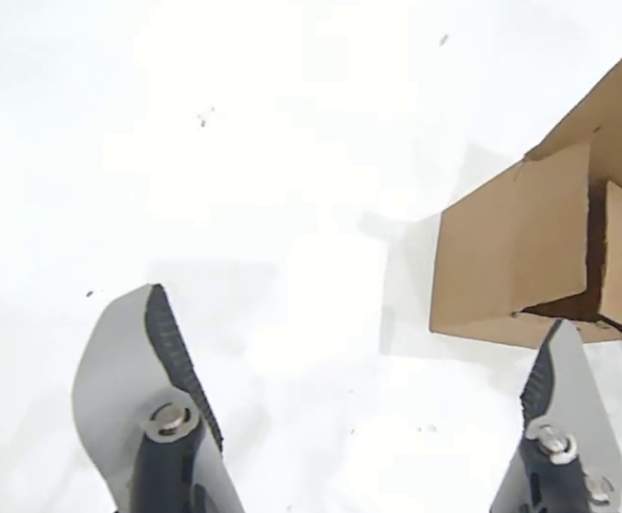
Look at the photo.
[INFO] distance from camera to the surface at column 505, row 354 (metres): 0.28
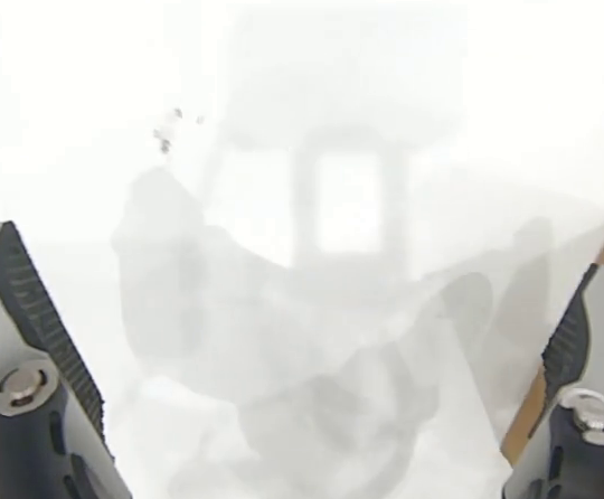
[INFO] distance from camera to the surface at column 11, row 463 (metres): 0.07
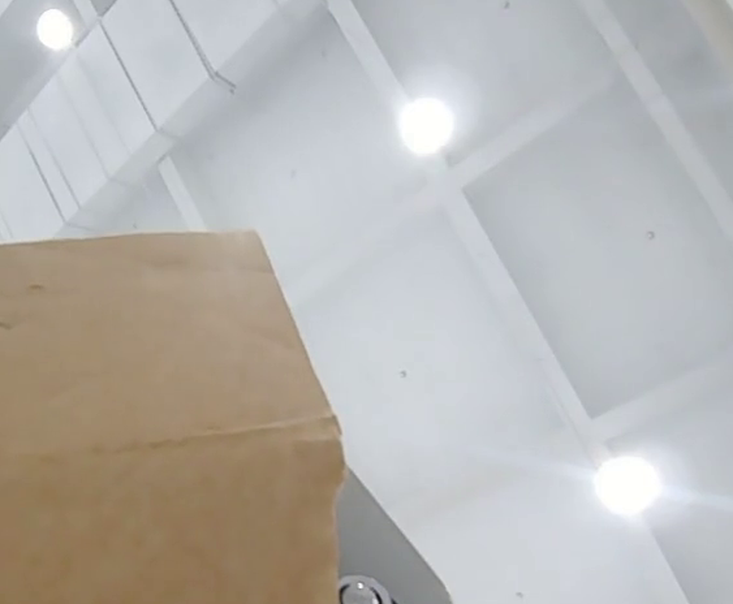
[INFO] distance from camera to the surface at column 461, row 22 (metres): 4.29
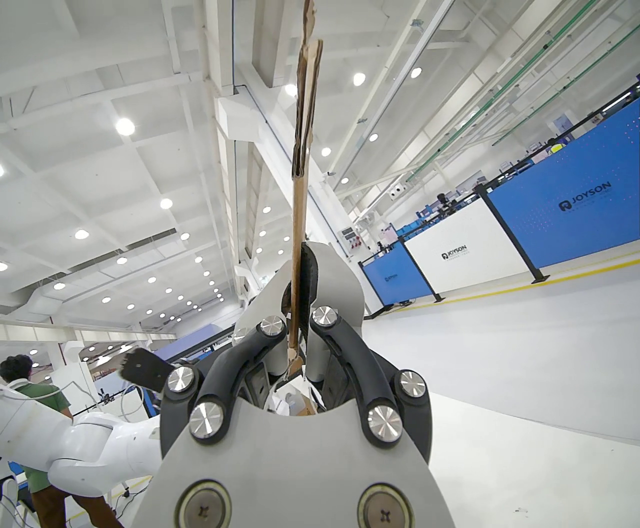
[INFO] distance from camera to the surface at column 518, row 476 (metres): 0.27
